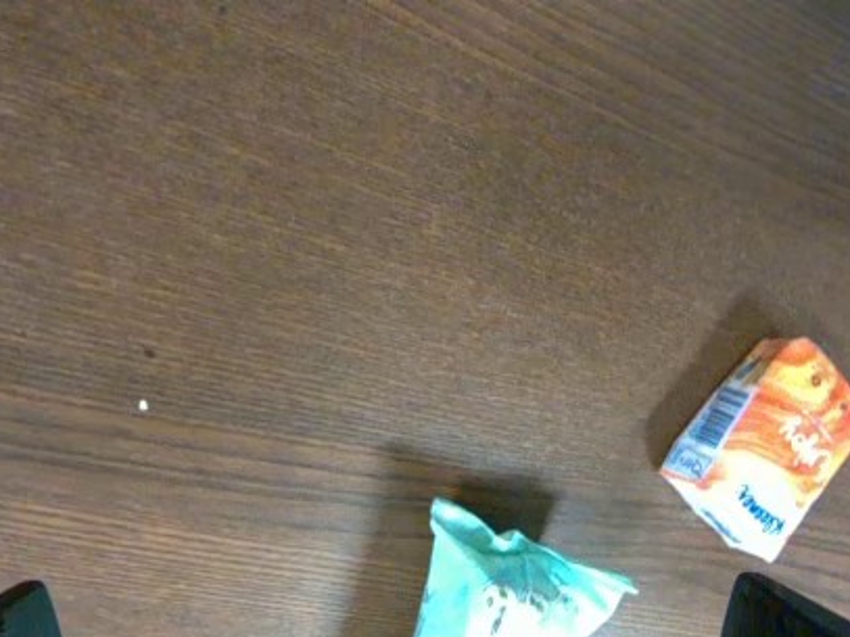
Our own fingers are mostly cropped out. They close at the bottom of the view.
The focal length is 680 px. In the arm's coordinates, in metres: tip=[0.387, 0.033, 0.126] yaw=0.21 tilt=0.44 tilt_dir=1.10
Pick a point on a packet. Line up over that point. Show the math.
Packet: pixel (777, 429)
Where the gripper would land: (276, 430)
Offset right in the image: about 0.186 m
Offset up in the image: about -0.003 m
Image right, in the arm's axes = (cos(yaw), sin(yaw)) = (cos(0.21), sin(0.21)) = (0.978, 0.208)
Image up, in the arm's axes = (-sin(yaw), cos(yaw)) = (-0.208, 0.978)
Move = offset right * image right + offset up * image up = 0.186 * (0.978, 0.208) + (-0.003) * (-0.208, 0.978) = (0.183, 0.036) m
Target = tip + move = (0.387, 0.033) + (0.183, 0.036) = (0.570, 0.069) m
Distance to move = sqrt(0.183^2 + 0.036^2) = 0.187 m
Lined up to begin with (within 0.02 m)? 0.187 >= 0.02, so no
